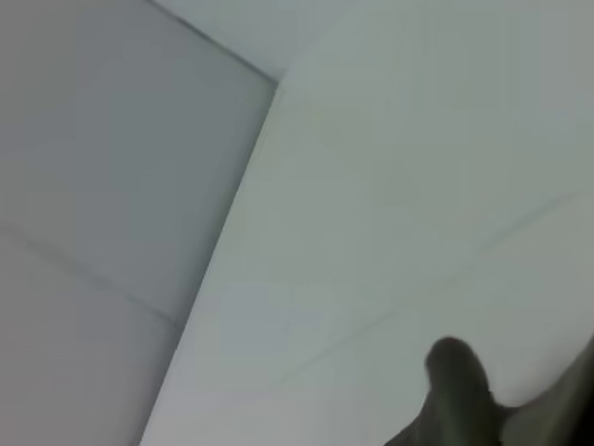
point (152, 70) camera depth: 118 cm
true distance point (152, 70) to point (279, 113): 17 cm
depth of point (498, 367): 46 cm
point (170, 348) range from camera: 104 cm
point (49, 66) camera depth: 110 cm
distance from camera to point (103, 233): 106 cm
